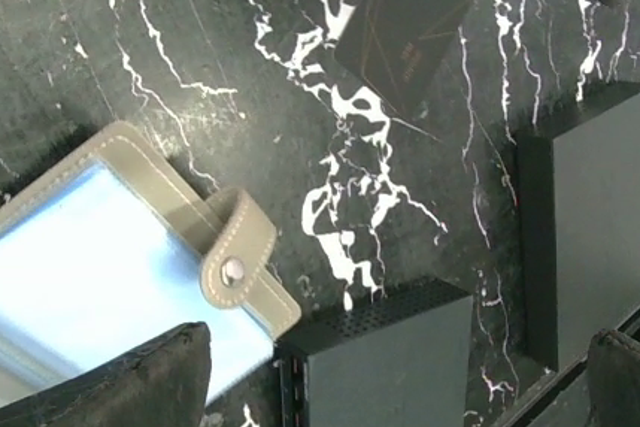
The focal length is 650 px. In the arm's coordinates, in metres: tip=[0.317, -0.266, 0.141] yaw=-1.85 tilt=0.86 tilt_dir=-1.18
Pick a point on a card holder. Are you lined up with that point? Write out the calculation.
Card holder: at (112, 257)
Where the gripper would land if lowered vertically: (229, 247)
Error right in the picture ≈ -0.031 m
Error up in the picture ≈ -0.001 m
Picture right, in the arm's axes = (cos(yaw), sin(yaw)) = (cos(-1.85), sin(-1.85)) = (-0.276, -0.961)
Picture up, in the arm's axes = (-sin(yaw), cos(yaw)) = (0.961, -0.276)
Move = error right × picture right + error up × picture up = -0.031 × (-0.276, -0.961) + (-0.001) × (0.961, -0.276) = (0.008, 0.030) m
Goal = tip + move = (0.317, -0.266) + (0.008, 0.030) = (0.325, -0.236) m
Length of the move = √(0.008² + 0.030²) = 0.031 m
Lined up (within 0.02 m)? 0.031 ≥ 0.02, so no
